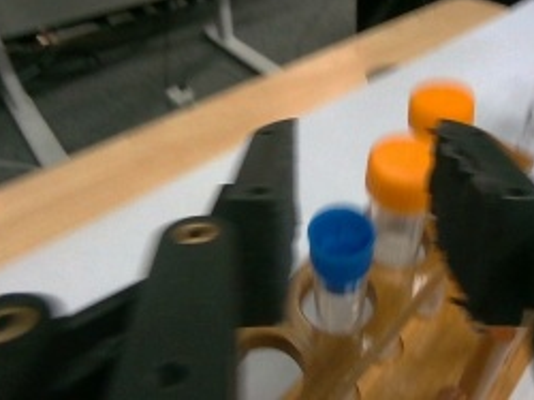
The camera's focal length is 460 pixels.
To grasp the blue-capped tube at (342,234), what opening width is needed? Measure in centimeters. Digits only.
1.3
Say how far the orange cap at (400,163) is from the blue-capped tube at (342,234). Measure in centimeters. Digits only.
2.8
